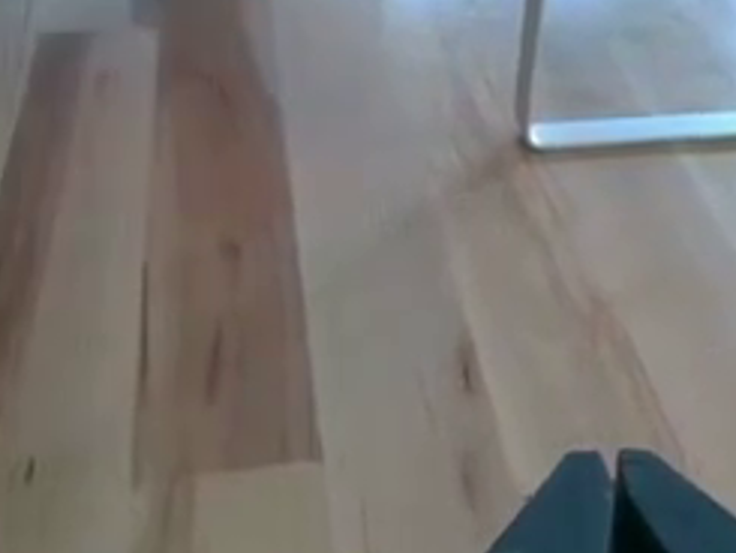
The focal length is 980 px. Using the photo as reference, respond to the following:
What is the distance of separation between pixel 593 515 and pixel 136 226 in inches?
9.69

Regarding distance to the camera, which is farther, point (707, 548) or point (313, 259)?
point (313, 259)

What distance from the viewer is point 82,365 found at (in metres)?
0.267

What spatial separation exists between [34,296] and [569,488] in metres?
0.224

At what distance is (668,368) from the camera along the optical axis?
0.852ft

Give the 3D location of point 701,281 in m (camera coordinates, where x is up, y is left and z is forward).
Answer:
(-0.001, -0.101, 0.288)

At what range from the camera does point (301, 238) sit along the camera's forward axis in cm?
30.6

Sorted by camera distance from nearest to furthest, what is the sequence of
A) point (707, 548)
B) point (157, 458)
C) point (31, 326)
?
point (707, 548), point (157, 458), point (31, 326)

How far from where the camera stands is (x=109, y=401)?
0.256m

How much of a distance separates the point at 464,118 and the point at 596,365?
0.131 m

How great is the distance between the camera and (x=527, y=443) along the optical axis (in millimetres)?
241

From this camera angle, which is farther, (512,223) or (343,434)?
(512,223)

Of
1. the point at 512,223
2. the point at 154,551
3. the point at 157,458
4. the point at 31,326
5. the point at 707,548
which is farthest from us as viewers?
the point at 512,223

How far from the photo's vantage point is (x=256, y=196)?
1.059 ft

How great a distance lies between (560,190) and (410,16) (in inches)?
5.34

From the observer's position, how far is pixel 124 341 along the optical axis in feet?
0.895

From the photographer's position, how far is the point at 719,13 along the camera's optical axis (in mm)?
434

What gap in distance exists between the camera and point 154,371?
264 mm

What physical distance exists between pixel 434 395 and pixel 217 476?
0.057 metres

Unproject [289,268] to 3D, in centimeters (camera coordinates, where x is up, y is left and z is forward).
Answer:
(0.2, 2.1, 29.5)

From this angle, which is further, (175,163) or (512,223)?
(175,163)

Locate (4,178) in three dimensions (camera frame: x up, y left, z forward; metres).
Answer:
(0.030, 0.111, 0.333)

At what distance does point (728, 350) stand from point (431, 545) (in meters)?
0.105
